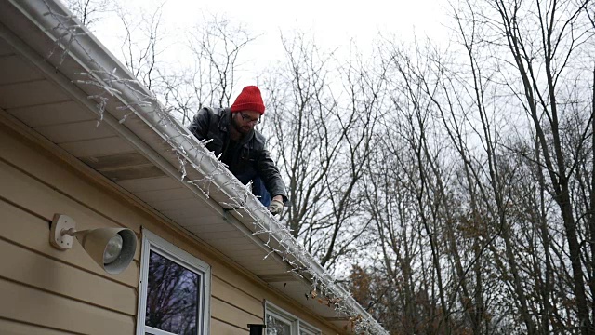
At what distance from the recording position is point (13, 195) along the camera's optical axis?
2.35 m

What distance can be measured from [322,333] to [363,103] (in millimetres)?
6595

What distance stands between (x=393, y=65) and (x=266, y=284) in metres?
7.51

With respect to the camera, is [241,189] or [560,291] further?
[560,291]

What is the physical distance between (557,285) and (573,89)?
3525 mm

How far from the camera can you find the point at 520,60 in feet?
30.4

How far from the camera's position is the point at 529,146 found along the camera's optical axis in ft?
38.6

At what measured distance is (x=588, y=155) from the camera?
415 inches

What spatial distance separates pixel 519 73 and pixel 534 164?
257 centimetres

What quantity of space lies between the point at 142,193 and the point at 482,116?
29.2 ft

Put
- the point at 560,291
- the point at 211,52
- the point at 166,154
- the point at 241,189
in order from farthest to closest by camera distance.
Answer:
the point at 211,52
the point at 560,291
the point at 241,189
the point at 166,154

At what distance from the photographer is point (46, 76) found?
6.84 feet

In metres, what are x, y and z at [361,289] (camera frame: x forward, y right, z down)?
(14.90, 1.66, 3.19)

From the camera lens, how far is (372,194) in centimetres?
1491

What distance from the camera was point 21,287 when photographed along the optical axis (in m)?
2.32

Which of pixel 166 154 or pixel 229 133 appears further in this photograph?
pixel 229 133

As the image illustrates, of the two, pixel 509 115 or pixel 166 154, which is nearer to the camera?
pixel 166 154

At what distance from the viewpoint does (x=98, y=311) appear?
2.78 meters

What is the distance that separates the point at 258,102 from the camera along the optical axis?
400 cm

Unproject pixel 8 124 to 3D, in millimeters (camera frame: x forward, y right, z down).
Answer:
(2350, -1187, -178)

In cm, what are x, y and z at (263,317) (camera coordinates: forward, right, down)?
(494, -29, 130)

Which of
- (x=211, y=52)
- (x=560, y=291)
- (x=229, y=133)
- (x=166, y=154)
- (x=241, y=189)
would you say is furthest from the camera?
(x=211, y=52)

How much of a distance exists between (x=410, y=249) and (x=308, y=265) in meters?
10.8
